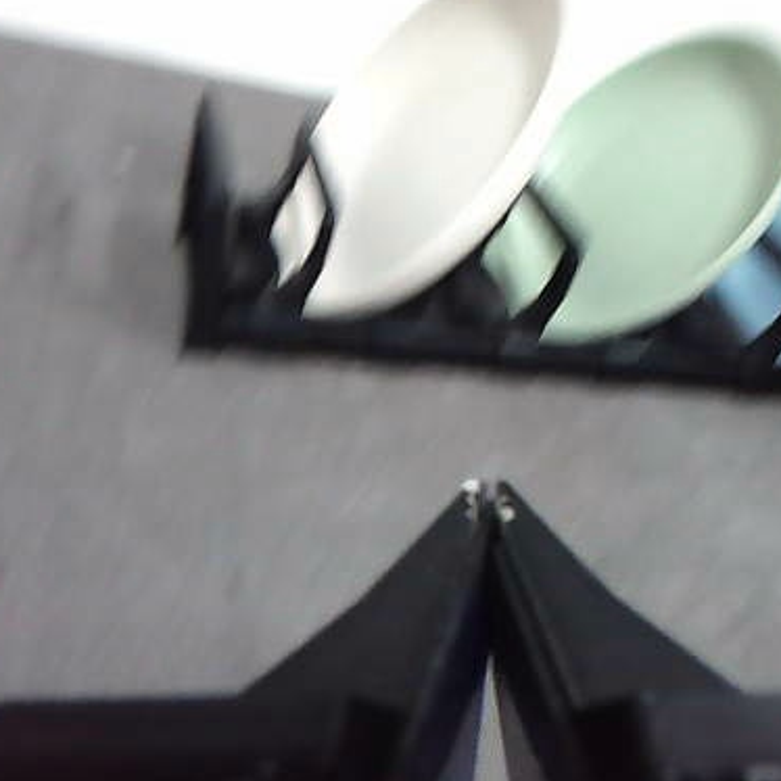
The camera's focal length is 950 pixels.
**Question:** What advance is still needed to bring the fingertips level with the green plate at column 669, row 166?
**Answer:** It's 42.1 centimetres.

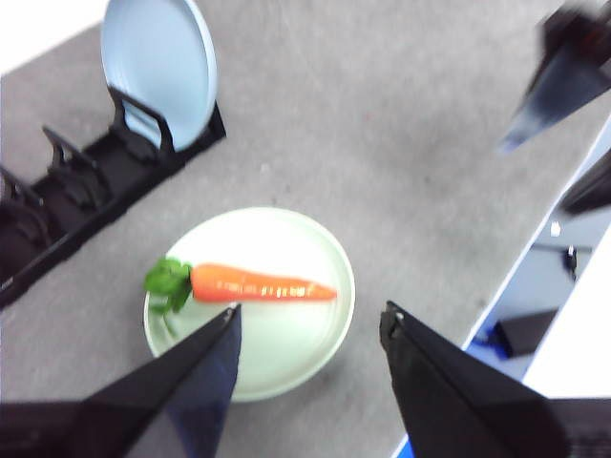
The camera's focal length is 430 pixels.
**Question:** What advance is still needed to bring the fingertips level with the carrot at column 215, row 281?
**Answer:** It's 26.6 centimetres.

